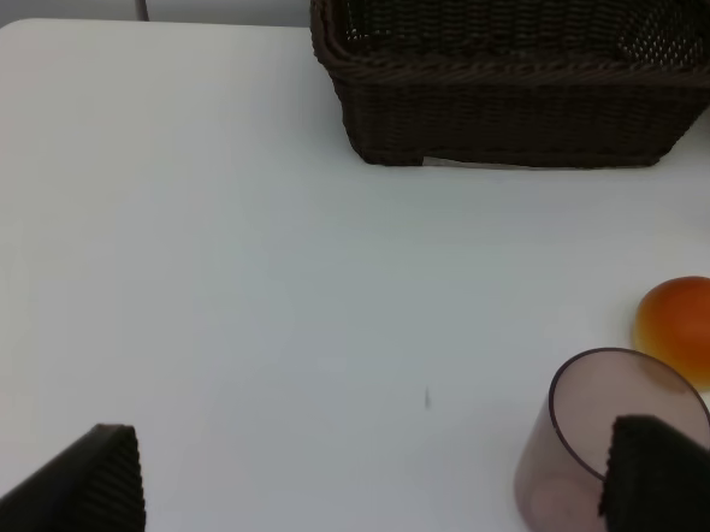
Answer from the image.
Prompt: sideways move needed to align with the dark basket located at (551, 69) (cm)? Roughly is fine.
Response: 13 to the right

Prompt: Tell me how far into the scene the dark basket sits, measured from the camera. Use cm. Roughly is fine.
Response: 47

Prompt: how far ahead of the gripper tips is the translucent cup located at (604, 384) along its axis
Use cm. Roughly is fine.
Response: 19

